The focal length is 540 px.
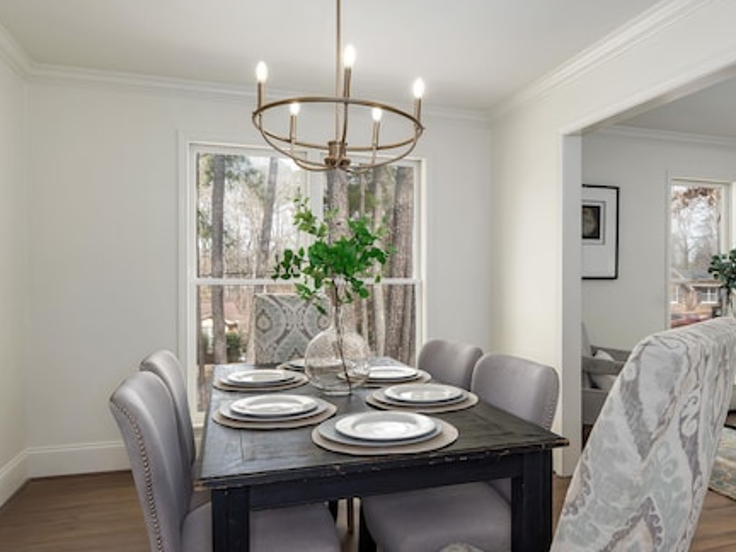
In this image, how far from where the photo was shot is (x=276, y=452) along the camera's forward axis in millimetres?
1429

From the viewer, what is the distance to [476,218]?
411 centimetres

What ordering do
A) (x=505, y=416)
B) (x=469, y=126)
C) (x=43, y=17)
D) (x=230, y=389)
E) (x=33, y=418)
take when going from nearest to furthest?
(x=505, y=416) → (x=230, y=389) → (x=43, y=17) → (x=33, y=418) → (x=469, y=126)

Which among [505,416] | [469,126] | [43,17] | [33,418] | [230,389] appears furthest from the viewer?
[469,126]

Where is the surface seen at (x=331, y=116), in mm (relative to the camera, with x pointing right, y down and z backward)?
(-251, -1113, -3844)

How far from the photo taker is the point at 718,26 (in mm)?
2269

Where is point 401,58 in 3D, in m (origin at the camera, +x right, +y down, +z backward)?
(0.20, -1.25, -3.14)

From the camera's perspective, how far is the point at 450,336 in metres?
4.03

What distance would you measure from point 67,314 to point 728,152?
18.0 feet

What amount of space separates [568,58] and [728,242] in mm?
2957

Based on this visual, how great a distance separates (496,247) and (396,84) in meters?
1.40

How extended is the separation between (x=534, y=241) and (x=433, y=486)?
8.16ft

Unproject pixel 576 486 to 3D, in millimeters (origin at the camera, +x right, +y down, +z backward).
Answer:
(370, 373, -937)

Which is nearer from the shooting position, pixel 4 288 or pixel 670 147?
pixel 4 288

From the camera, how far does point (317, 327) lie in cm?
312

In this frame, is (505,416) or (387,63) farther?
(387,63)

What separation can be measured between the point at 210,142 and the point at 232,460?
273 centimetres

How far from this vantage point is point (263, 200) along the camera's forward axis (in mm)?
3815

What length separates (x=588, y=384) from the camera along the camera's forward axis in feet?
12.4

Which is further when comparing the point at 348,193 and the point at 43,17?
the point at 348,193

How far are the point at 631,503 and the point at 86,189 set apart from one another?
3.48m

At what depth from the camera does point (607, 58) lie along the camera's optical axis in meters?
2.93

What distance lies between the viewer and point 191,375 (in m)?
3.67
